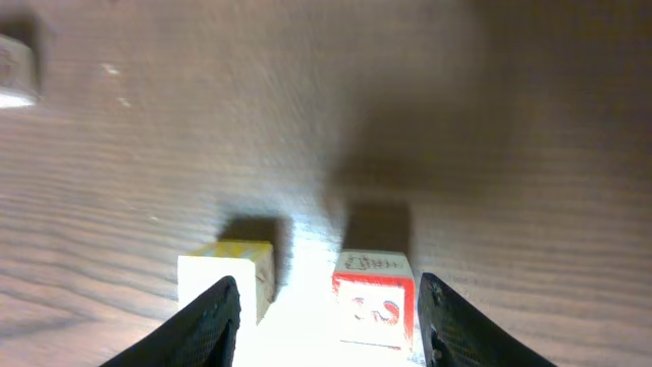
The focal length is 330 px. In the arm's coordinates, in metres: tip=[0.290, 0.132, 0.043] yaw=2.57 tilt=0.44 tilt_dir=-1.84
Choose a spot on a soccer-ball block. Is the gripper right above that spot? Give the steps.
Soccer-ball block: pixel (372, 275)
Spot straight below the gripper: (332, 277)
Offset right in the picture ≈ 0.014 m
Offset up in the picture ≈ 0.002 m
Picture right, in the arm's axes = (cos(yaw), sin(yaw)) = (cos(2.57), sin(2.57)) = (-0.841, 0.541)
Picture up, in the arm's axes = (-sin(yaw), cos(yaw)) = (-0.541, -0.841)
Move = offset right × picture right + offset up × picture up = 0.014 × (-0.841, 0.541) + 0.002 × (-0.541, -0.841) = (-0.013, 0.006) m
Target = tip + move = (0.290, 0.132) + (-0.013, 0.006) = (0.277, 0.138) m
Length of the move = √((-0.013)² + 0.006²) = 0.014 m
Lined up (within 0.02 m)? 0.014 < 0.02, so yes
